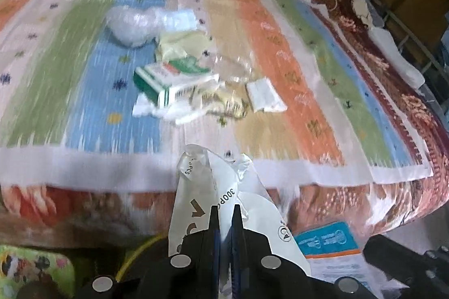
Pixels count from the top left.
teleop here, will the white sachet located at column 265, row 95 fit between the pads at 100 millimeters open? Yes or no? Yes
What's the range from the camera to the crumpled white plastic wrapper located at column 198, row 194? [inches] Depth: 5.7 inches.
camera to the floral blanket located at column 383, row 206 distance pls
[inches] Depth: 17.0 inches.
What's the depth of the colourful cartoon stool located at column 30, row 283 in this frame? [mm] 332 millimeters from the camera.
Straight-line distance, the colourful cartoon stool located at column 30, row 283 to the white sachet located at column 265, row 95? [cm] Straight line: 58.1 centimeters.
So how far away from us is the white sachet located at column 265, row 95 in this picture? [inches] Somewhere near 15.5 inches.
